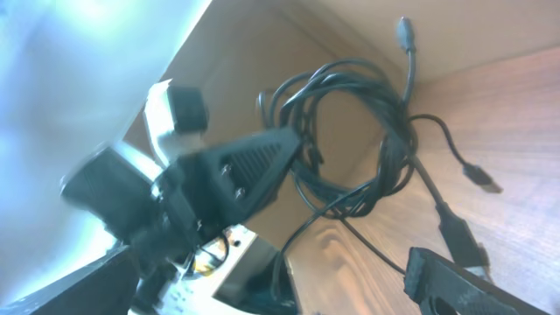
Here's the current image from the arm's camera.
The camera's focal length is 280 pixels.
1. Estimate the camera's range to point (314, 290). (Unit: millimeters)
756
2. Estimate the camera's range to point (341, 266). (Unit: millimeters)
720
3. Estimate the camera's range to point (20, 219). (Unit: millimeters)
1905
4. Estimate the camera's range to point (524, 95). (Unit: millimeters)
541
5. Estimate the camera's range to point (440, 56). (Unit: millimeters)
792
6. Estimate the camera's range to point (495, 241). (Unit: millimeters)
419
